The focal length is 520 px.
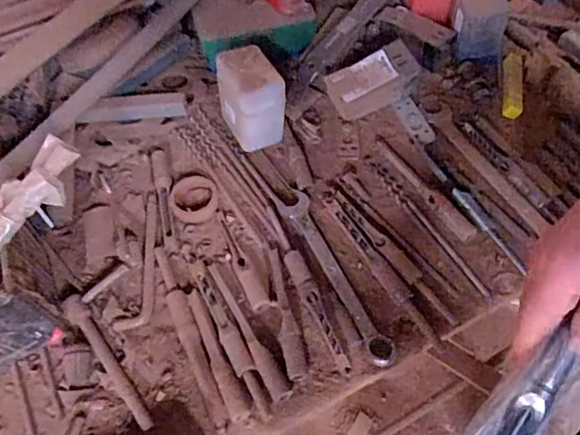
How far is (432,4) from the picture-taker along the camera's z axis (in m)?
0.697

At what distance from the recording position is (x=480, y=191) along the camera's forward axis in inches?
22.79

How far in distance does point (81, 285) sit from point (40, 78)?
0.831 ft

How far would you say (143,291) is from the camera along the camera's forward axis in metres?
0.543

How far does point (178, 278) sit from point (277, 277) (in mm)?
104

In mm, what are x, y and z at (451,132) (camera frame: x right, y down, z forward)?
(193, -101, 625)

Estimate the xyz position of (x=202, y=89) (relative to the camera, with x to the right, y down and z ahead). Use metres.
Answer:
(-0.115, -0.168, 0.685)

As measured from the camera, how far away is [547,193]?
566mm

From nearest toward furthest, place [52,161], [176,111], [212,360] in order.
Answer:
[52,161] < [212,360] < [176,111]

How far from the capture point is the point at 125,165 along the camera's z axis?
0.628 meters

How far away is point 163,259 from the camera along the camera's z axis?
0.556m

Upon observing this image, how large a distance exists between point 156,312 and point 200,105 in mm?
279

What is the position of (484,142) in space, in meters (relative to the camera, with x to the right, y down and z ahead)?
(0.228, -0.088, 0.615)

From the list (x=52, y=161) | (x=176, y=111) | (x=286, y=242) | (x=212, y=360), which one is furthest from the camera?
(x=176, y=111)

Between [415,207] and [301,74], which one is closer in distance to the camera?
[415,207]

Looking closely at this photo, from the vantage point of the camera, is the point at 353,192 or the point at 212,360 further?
the point at 353,192

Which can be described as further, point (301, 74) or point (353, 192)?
point (301, 74)

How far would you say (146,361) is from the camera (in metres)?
0.504

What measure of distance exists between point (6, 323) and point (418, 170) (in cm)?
44.4

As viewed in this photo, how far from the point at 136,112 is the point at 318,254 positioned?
0.283 metres

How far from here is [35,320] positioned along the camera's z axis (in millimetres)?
471

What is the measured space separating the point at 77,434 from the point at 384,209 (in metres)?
0.375

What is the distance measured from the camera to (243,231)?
570 mm
